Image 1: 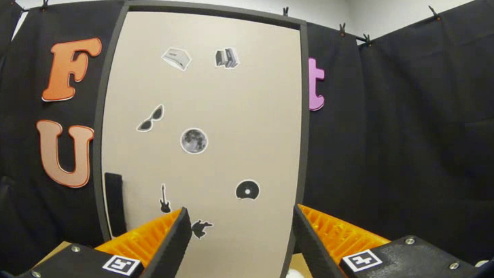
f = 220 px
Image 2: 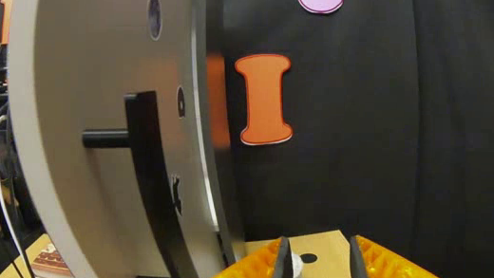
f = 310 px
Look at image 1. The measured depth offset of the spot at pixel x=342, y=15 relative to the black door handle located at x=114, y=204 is 102.2 cm.
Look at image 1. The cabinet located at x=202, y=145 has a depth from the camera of 37.7 cm.
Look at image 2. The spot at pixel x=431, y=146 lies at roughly 84.9 cm from the camera.
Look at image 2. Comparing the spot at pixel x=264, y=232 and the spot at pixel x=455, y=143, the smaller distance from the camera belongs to the spot at pixel x=455, y=143.
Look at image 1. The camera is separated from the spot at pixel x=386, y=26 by 105.0 cm.
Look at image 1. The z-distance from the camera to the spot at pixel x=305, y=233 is 12.3 cm.
